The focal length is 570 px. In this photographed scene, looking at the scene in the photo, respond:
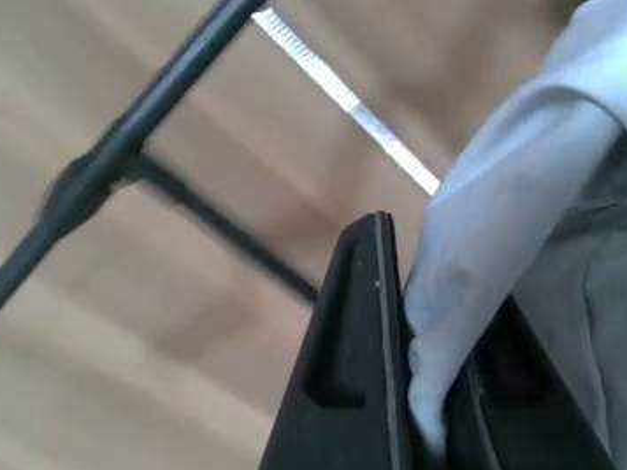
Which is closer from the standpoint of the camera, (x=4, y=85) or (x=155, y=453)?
(x=4, y=85)

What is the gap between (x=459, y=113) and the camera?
681mm

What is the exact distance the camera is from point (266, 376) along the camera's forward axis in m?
0.81

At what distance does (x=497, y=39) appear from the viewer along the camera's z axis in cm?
65.1

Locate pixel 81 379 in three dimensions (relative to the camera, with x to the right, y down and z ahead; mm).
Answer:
(-294, 186, 744)

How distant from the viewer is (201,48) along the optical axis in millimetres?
394

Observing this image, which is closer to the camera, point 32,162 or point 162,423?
point 32,162

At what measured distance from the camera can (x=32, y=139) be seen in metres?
0.60

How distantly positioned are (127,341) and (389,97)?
0.44m

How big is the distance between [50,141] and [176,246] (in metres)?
0.18

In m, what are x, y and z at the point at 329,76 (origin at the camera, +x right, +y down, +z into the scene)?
(0.020, -0.176, 0.637)

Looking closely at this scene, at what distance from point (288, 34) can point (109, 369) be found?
0.47 metres

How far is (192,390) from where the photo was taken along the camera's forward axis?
782mm

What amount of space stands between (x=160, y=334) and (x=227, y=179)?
0.23m

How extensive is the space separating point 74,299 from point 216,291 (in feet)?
0.54

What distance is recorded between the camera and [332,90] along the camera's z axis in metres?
0.65

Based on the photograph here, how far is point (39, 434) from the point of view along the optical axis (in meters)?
0.77

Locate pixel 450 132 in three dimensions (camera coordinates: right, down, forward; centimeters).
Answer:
(16.9, -12.6, 69.0)

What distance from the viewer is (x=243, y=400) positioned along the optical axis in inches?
31.76

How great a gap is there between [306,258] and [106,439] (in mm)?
376
